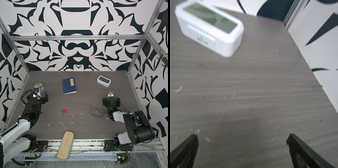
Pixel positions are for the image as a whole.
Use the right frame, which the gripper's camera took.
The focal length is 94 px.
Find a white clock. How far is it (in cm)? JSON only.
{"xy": [210, 27], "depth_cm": 18.6}
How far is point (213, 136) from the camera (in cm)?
13.5
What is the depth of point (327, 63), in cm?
30.0
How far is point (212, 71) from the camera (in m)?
0.191
